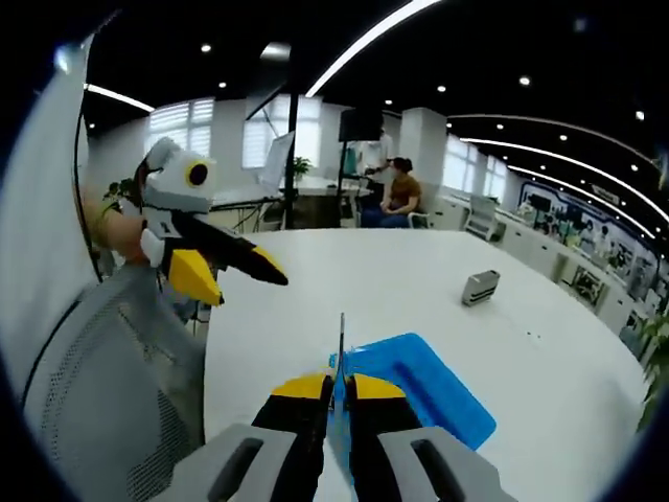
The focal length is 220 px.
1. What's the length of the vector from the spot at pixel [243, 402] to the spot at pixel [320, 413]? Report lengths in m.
0.197 m
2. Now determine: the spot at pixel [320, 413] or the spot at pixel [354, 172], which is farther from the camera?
the spot at pixel [354, 172]
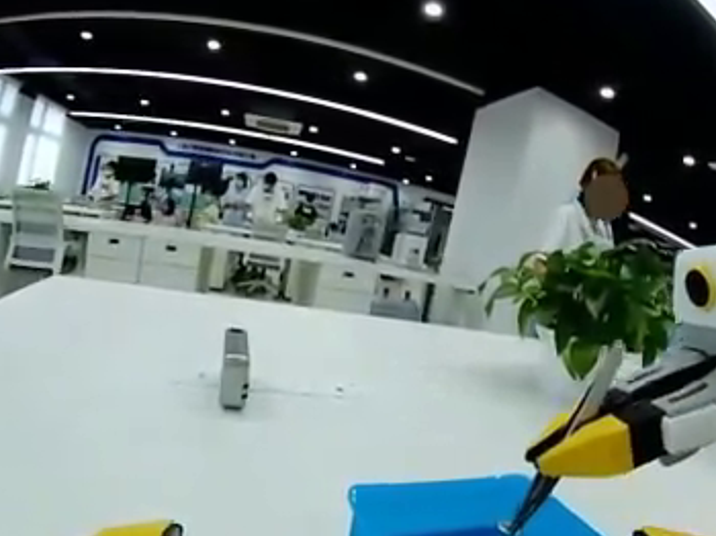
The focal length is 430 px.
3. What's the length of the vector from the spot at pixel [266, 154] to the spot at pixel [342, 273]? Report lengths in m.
3.121 m
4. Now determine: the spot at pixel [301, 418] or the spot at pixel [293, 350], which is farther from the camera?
the spot at pixel [293, 350]
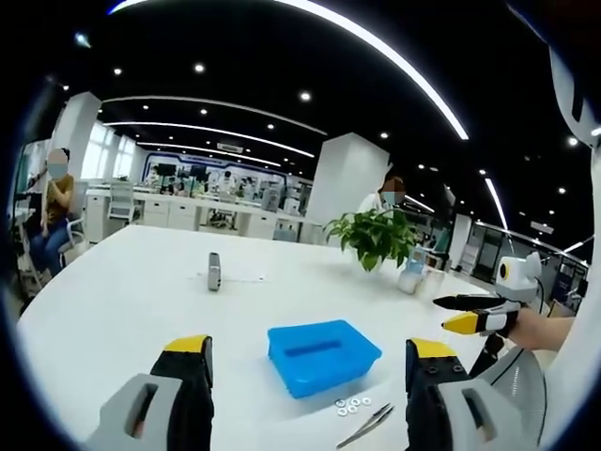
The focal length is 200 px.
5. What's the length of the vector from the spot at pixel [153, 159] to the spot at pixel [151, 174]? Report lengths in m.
1.178 m
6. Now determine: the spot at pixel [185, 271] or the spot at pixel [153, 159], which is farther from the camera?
the spot at pixel [153, 159]
